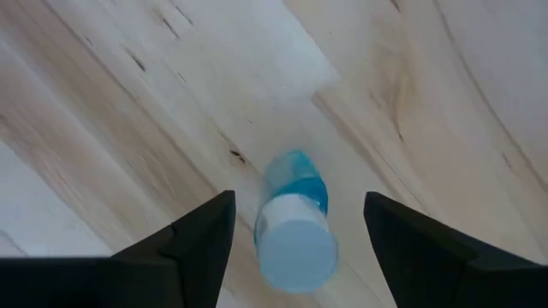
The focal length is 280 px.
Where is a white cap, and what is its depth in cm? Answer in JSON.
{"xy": [294, 221], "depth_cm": 7.3}
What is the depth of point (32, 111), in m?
0.162
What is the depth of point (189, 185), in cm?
16.5
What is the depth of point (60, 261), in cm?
3.5
